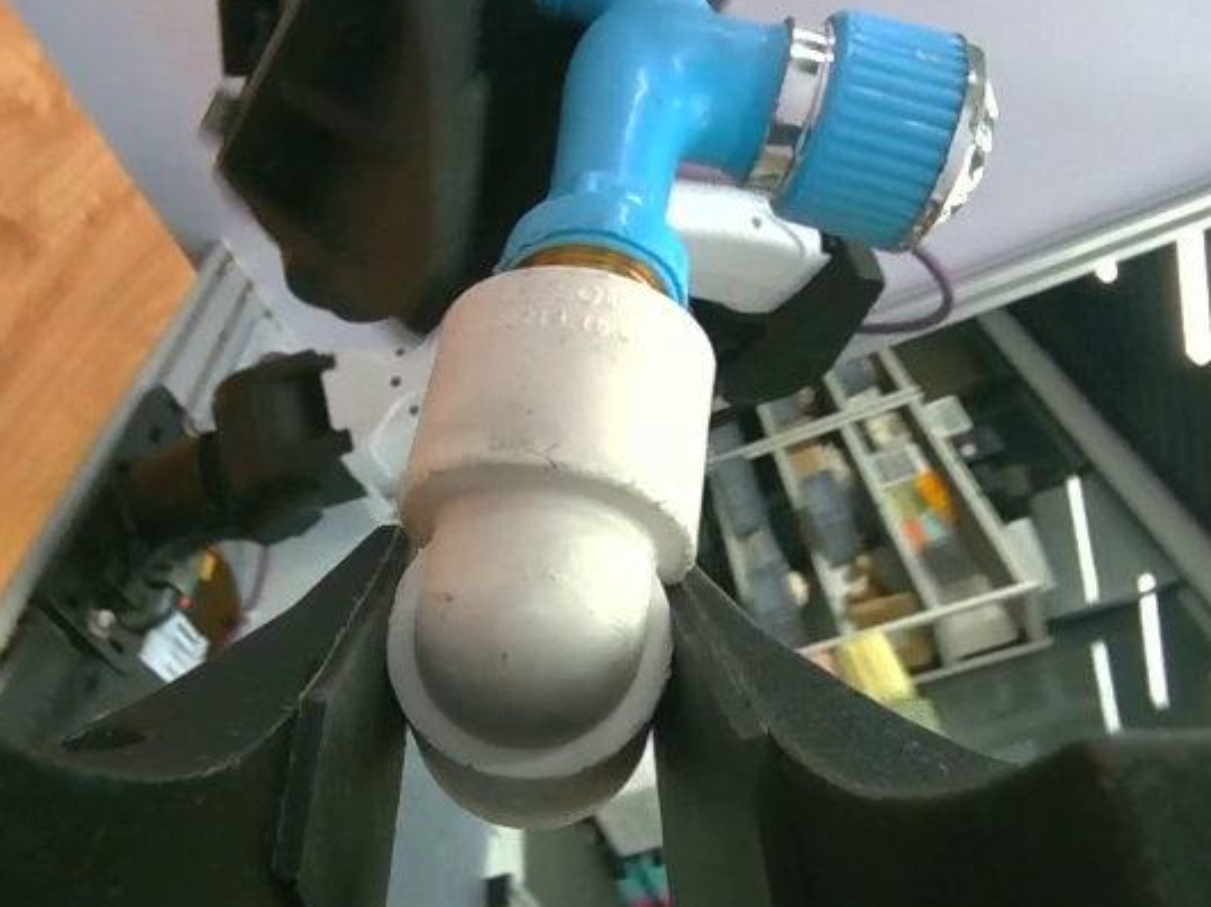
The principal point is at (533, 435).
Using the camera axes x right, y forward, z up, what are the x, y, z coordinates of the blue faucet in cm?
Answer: [2.5, 16.0, 5.8]
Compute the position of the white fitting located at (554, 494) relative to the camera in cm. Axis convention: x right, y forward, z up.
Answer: [0.2, 11.2, -0.7]
